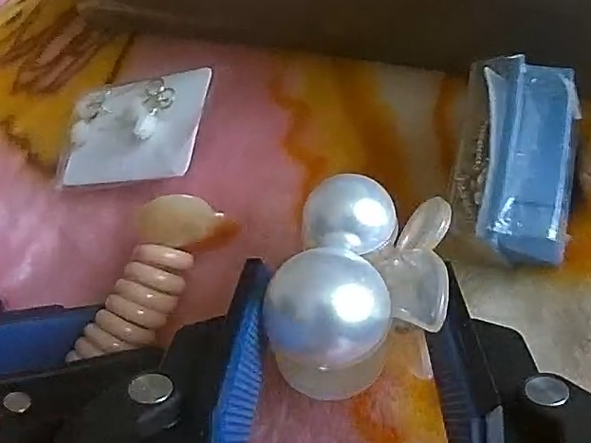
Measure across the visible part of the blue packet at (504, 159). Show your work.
Actual size ≈ 2.6 cm
Edges: (458, 153), (576, 170)
Size in pixels = √((576 - 458)² + (170 - 153)²) = 119 px
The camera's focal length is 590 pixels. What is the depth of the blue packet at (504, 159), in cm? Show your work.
Depth = focal length × actual size / size in pixels = 590 × 2.6 / 119 = 12.9 cm
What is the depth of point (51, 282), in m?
0.18
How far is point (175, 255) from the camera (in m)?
0.16
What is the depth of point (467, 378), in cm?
8.2
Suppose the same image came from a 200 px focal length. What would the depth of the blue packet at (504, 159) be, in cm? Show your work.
Depth = focal length × actual size / size in pixels = 200 × 2.6 / 119 = 4.4 cm
